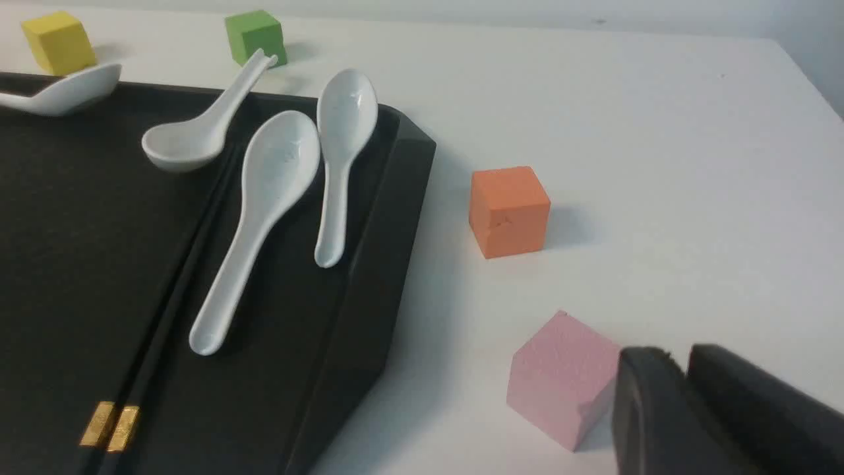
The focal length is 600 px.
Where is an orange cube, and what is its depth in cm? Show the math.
Pixel: (509, 209)
Endpoints: (505, 168), (514, 254)
Size in the image = √((514 − 505)² + (254 − 168)²) = 86 px
Real size ≈ 4.5 cm
Depth = focal length × real size / size in the image = 600 × 4.5 / 86 = 31.4 cm
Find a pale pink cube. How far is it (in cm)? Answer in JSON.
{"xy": [560, 376], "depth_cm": 23.1}
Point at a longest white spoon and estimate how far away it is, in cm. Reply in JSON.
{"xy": [263, 197], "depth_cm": 32.1}
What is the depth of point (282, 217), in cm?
32.5
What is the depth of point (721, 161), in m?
0.378
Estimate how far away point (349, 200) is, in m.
0.334
